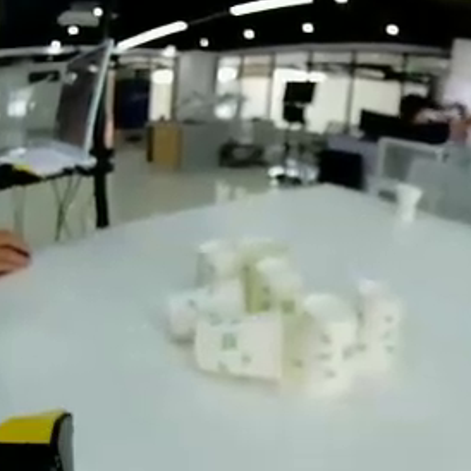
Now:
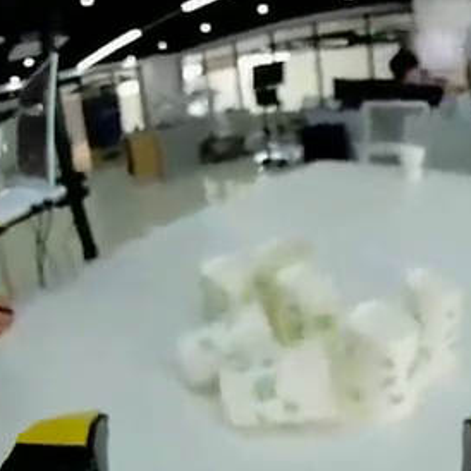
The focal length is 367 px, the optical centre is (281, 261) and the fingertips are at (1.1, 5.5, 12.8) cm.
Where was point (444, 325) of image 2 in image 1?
[382, 326]
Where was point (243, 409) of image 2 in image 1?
[208, 357]
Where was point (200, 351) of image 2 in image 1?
[185, 307]
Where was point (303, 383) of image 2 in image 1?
[258, 342]
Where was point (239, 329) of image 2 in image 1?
[219, 296]
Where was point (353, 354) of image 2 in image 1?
[301, 330]
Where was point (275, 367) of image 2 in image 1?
[240, 326]
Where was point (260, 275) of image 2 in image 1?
[246, 262]
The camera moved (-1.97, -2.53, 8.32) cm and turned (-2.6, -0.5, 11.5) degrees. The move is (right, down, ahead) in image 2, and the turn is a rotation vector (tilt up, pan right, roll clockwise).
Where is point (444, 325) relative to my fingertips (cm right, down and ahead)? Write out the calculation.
In image 1: (382, 326)
Lens distortion: too large to triangulate
Depth by eye ≈ 28.5 cm
Right of the camera ≈ 13.8 cm
Down from the camera ≈ 5.5 cm
From the fingertips = (right, down, depth) - fingertips = (13.8, 5.5, 28.5) - (1.1, 5.5, 12.8) = (12.7, 0.0, 15.7) cm
Would the fingertips close on that exact spot? no
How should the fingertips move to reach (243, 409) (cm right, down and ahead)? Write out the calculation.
In image 1: (208, 357)
Lens distortion: too large to triangulate
Depth by eye ≈ 26.2 cm
Right of the camera ≈ -2.9 cm
Down from the camera ≈ 11.3 cm
From the fingertips = (right, down, depth) - fingertips = (-2.9, 11.3, 26.2) - (1.1, 5.5, 12.8) = (-4.0, 5.8, 13.4) cm
Would the fingertips close on that exact spot? no
